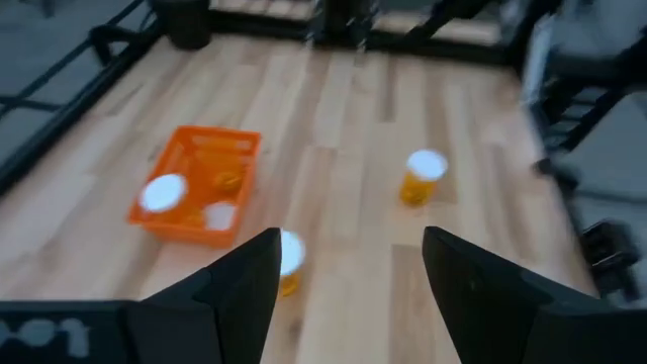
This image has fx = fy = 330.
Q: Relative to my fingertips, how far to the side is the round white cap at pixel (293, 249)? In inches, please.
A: 1.6 inches left.
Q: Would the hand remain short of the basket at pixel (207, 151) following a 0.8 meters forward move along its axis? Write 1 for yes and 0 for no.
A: 0
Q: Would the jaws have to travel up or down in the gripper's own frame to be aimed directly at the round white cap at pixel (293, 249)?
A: Down.
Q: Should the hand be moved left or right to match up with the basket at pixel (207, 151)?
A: Left.
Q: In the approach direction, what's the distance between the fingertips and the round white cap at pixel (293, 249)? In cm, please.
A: About 17.5 centimeters.
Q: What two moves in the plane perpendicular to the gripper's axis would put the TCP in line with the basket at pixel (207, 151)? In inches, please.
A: 6.7 inches left; 2.0 inches down.
